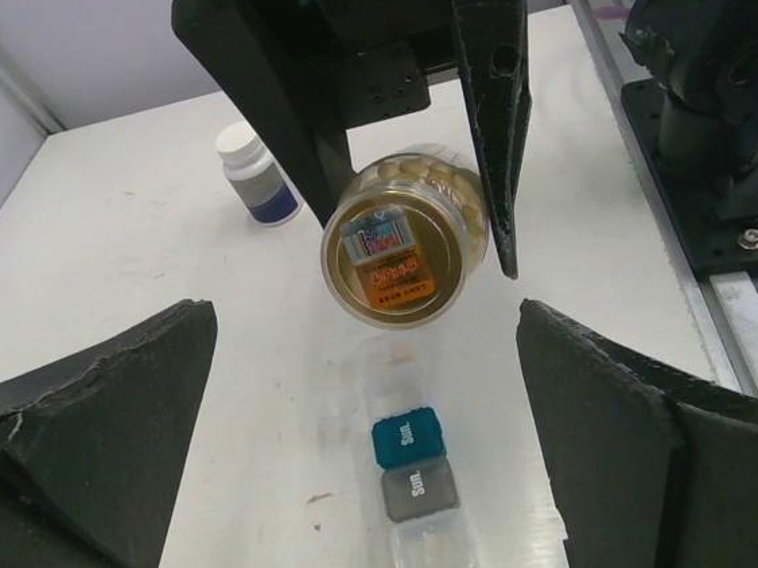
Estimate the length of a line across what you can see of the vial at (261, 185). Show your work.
True size ≈ 9.3 cm
Edge pixels: (224, 131), (286, 221)
Size in pixels = √((286 - 224)² + (221 - 131)²) = 109 px
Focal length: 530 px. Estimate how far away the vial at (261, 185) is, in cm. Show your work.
Depth = focal length × true size / size in pixels = 530 × 9.3 / 109 = 45.2 cm
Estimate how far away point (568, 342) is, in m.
0.114
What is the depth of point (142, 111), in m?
0.695
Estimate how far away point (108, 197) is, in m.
0.591
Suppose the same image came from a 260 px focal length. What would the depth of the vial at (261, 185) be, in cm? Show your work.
Depth = focal length × true size / size in pixels = 260 × 9.3 / 109 = 22.2 cm
